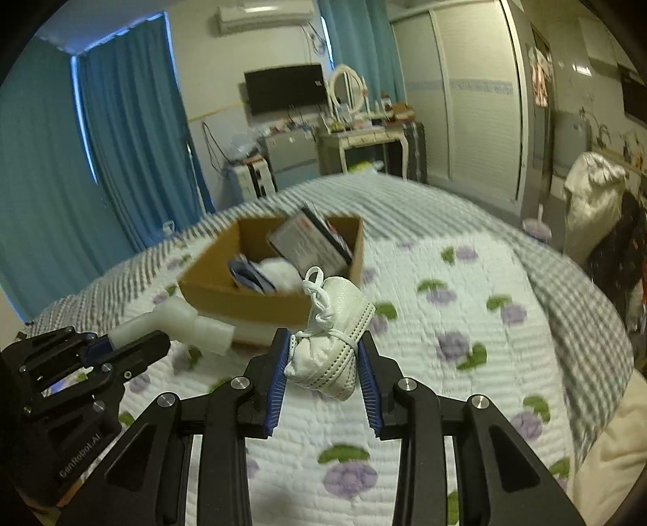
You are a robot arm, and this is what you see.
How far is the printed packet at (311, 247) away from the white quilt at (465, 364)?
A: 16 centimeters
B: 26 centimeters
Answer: B
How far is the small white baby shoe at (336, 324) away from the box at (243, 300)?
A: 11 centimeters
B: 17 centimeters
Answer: B
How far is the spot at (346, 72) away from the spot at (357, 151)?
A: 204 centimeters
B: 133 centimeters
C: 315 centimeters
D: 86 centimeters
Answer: D
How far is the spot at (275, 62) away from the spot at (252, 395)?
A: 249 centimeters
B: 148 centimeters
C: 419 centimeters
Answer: A
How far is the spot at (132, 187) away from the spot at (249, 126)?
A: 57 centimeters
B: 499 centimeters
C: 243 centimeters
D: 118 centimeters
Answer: D
